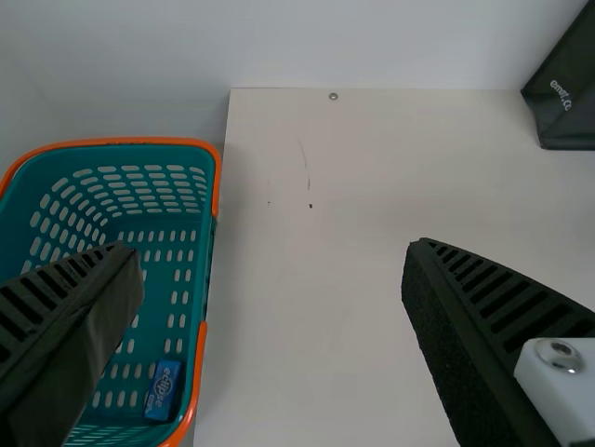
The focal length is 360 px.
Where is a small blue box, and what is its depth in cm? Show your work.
Pixel: (164, 384)
Endpoints: (150, 387), (175, 392)
Span in pixels = √((175 − 150)² + (392 − 387)²) = 25 px
Actual span ≈ 3.7 cm
Depth = focal length × actual span / span in pixels = 360 × 3.7 / 25 = 53.3 cm
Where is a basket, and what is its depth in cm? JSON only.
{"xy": [75, 196], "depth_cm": 54.4}
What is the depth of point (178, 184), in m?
0.57
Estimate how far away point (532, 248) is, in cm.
47.2
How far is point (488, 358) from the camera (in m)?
0.07
